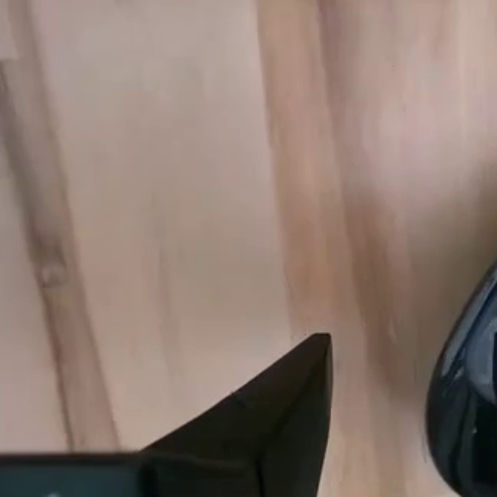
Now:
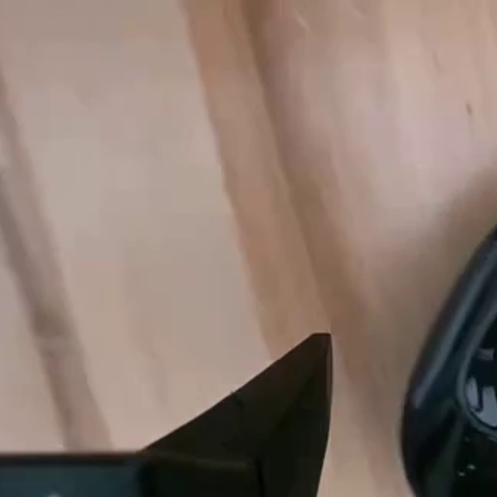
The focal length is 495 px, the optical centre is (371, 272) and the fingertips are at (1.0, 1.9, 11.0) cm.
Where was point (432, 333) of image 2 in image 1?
[469, 298]
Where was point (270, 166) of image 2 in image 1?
[317, 108]
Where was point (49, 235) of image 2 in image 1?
[57, 143]
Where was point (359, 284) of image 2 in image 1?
[388, 241]
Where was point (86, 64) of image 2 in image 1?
out of view
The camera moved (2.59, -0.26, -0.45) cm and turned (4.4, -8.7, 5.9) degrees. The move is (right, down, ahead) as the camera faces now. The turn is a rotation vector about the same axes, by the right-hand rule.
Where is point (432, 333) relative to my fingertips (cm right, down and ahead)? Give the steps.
Match in image 1: (469, 298)
Lens distortion: small
Corrected for the turn = (469, 298) rotated by (-4.4, 8.7, -5.9) degrees = (555, 324)
Shift in x = 555 − 432 = 123 px
Pixels from centre = 555 − 371 = 184 px
Depth = (focal length × move right − pixels from centre × move ahead) ÷ shift = (495 × 2.59 − 184 × (-0.45)) ÷ 123 = (1282.05 − (-82.8)) ÷ 123 = 1364.85 ÷ 123 = 11.1 cm
Right of the camera = (x − centre x) × depth ÷ focal length = (432 − 371) × 11.1 ÷ 495 = 1.4 cm
Down from the camera = (y − centre y) × depth ÷ focal length = (333 − 272) × 11.1 ÷ 495 = 1.4 cm
Offset = (right, down, depth) − fingertips = (1.4, 1.4, 11.1) − (1.0, 1.9, 11.0) = (0.4, -0.5, 0.1) cm
Between the fingers? yes
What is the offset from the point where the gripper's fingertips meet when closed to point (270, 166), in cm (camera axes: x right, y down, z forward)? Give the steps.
Match in image 1: (317, 108)
Lens distortion: small
Corrected for the turn = (317, 108) rotated by (-4.4, 8.7, -5.9) degrees = (378, 153)
Shift in x = 378 − 270 = 108 px
Pixels from centre = 378 − 371 = 7 px
Depth = (focal length × move right − pixels from centre × move ahead) ÷ shift = (495 × 2.59 − 7 × (-0.45)) ÷ 108 = (1282.05 − (-3.15)) ÷ 108 = 1285.2 ÷ 108 = 11.9 cm
Right of the camera = (x − centre x) × depth ÷ focal length = (270 − 371) × 11.9 ÷ 495 = -2.4 cm
Down from the camera = (y − centre y) × depth ÷ focal length = (166 − 272) × 11.9 ÷ 495 = -2.5 cm
Offset = (right, down, depth) − fingertips = (-2.4, -2.5, 11.9) − (1.0, 1.9, 11.0) = (-3.4, -4.4, 0.9) cm
Between the fingers? no
